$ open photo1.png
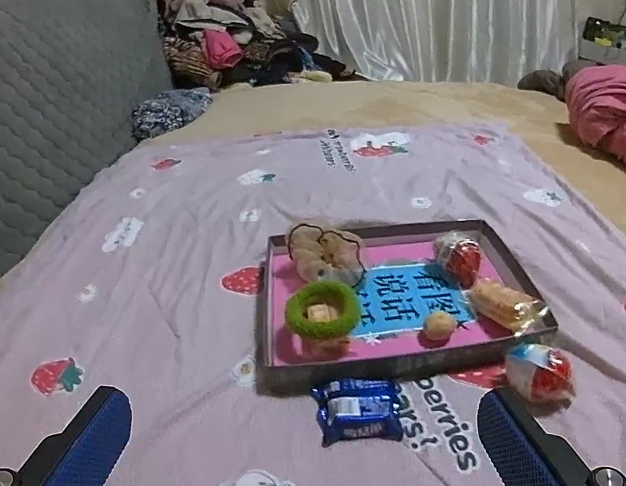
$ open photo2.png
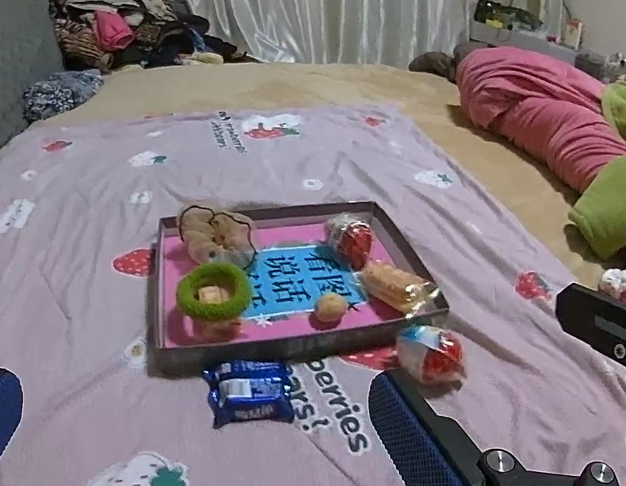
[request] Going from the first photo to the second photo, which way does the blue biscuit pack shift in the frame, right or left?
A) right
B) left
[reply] B)
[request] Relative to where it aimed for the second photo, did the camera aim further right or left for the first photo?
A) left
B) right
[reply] A)
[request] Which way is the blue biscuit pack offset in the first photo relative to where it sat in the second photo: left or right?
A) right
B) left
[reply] A)
